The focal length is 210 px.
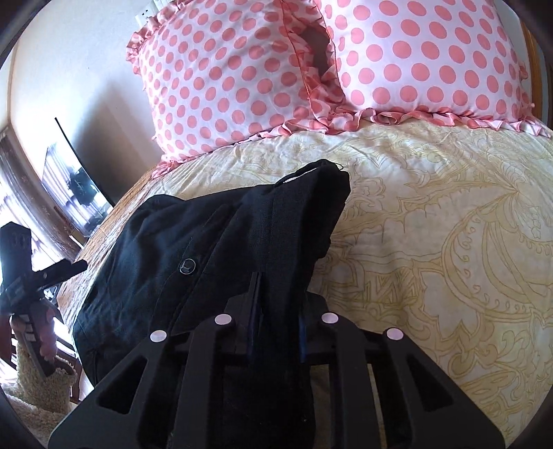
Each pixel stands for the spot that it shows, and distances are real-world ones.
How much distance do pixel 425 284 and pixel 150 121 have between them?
818 millimetres

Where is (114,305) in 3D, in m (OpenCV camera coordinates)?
(-0.184, 0.092, 0.178)

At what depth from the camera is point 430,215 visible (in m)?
0.14

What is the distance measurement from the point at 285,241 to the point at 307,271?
0.02 metres

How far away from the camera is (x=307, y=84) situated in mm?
317

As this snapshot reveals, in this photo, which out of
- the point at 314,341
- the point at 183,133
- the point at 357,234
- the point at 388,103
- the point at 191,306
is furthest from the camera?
the point at 183,133

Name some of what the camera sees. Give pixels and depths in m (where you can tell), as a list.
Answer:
- dark screen (80, 175)
- round dark button (186, 267): 0.152 m

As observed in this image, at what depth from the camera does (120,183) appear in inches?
35.54

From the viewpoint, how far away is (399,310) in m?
0.10

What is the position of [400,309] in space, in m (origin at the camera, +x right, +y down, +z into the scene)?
(0.075, 0.051, 0.105)

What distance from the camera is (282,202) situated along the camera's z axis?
0.426ft

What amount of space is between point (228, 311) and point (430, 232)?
0.15 m

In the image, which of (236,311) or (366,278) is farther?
(366,278)

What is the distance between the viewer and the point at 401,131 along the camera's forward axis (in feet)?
0.77

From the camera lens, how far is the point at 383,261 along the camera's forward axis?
0.13 metres

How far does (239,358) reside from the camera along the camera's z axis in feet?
0.20

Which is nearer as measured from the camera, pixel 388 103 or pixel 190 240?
pixel 190 240

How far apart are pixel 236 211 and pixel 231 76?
303 mm
